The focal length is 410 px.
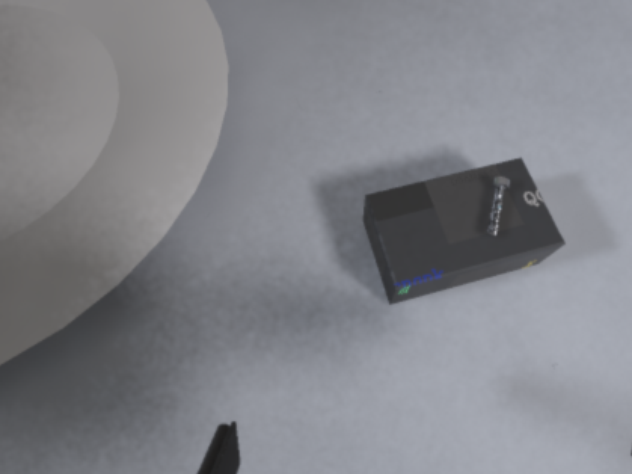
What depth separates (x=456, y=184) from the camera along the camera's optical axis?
144 millimetres

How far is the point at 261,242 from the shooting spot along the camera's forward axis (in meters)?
0.167

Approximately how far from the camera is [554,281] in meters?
0.151

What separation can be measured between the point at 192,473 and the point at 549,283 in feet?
0.477

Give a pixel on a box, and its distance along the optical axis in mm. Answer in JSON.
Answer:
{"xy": [454, 228], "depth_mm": 138}

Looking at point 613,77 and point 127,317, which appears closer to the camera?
point 127,317

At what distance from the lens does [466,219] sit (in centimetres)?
13.9

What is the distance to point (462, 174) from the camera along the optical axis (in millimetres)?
146

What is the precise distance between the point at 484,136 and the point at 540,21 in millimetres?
83

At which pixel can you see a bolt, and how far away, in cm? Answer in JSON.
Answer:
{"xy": [500, 190], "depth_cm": 13.8}

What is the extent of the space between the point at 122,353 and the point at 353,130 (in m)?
0.130

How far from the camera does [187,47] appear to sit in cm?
19.4

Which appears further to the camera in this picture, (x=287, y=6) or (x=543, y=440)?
(x=287, y=6)

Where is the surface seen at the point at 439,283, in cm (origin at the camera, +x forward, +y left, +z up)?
(13.9, -4.4, -1.6)

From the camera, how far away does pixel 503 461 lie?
13.0 centimetres

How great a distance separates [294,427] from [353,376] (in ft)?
0.086

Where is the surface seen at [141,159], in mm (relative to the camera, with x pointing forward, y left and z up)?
(173, 70, 32)

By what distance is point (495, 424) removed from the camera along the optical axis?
0.134 meters

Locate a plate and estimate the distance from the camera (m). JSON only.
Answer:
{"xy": [23, 153], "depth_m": 0.186}
